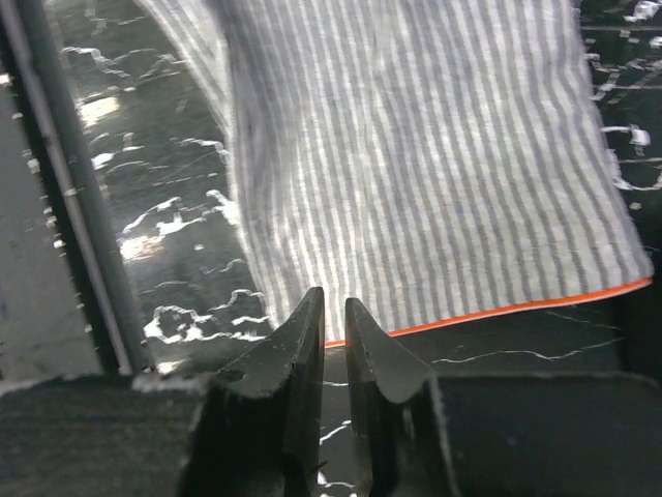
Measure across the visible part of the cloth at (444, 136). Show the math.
Real span ~ 15.1 cm
Edges: (228, 173), (596, 110)
Apparent span = sqrt((596 - 228)**2 + (173 - 110)**2) = 373 px
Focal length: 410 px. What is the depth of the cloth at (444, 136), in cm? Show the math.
Depth = focal length * real span / apparent span = 410 * 15.1 / 373 = 16.6 cm
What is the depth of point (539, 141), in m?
0.157
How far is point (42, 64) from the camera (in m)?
0.233
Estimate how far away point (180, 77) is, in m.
0.210
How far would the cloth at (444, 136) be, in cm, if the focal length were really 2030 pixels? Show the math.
Depth = focal length * real span / apparent span = 2030 * 15.1 / 373 = 82.2 cm
